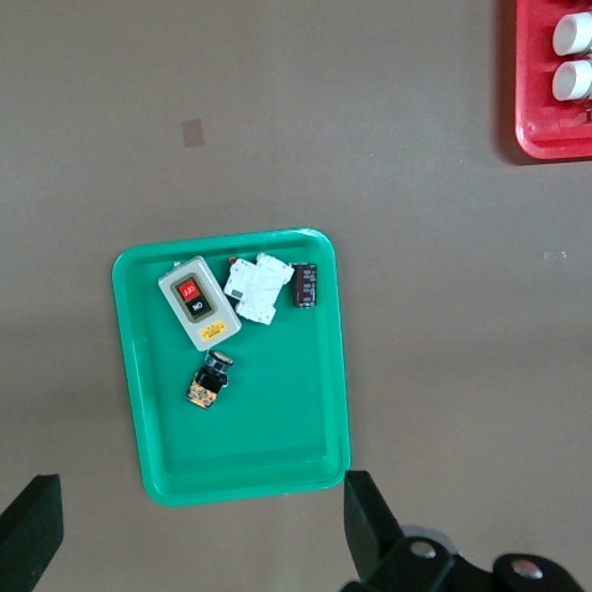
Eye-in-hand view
The green tray @ 274,434 has a width of 263 millimetres.
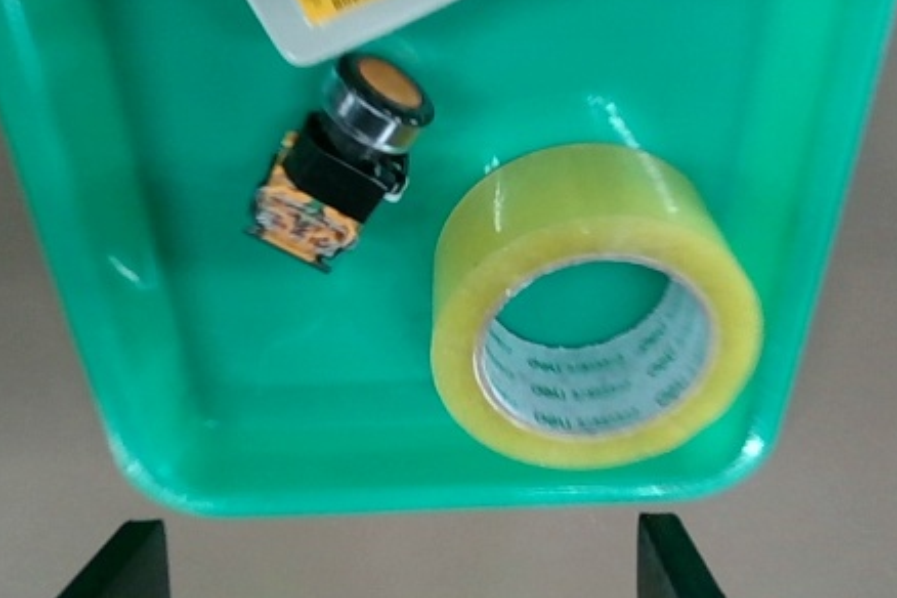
The tape @ 621,398 has a width of 106 millimetres.
